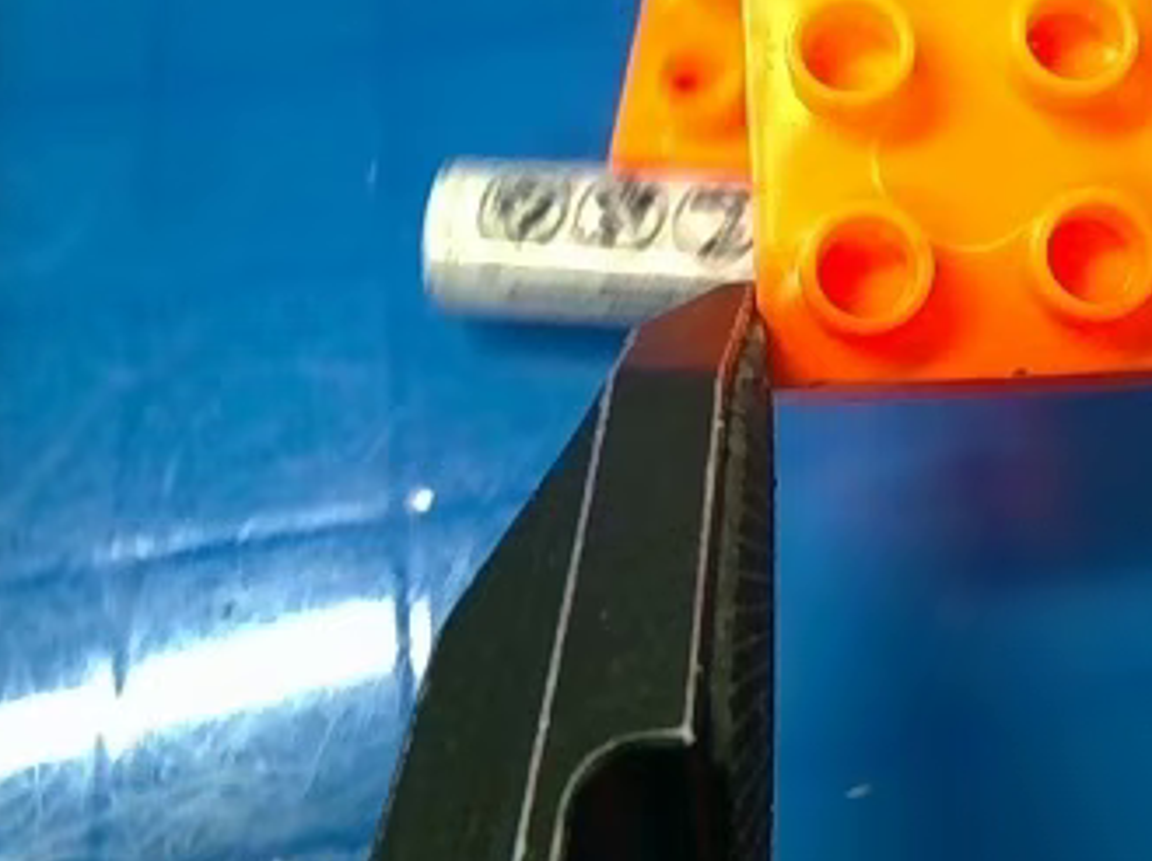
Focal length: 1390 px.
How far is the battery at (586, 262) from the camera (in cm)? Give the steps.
True size ≈ 1.6 cm
Endpoints: (583, 323), (592, 166)
Size in the image = √((592 - 583)² + (323 - 166)²) = 157 px
Distance from the camera = focal length × true size / size in the image = 1390 × 1.6 / 157 = 14.2 cm
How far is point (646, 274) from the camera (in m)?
0.131
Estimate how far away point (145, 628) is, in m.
0.130
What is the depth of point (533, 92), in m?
0.159
